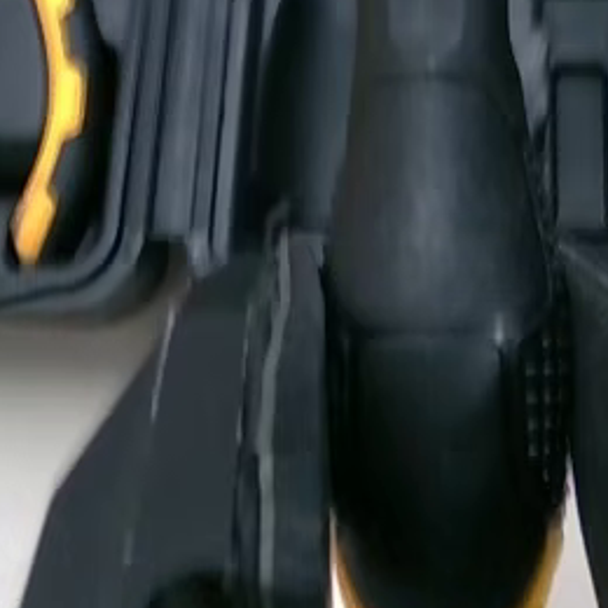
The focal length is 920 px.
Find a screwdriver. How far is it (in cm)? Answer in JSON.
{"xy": [450, 377], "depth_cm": 7.6}
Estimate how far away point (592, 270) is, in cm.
8.3
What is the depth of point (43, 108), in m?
0.193
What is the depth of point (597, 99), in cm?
19.2
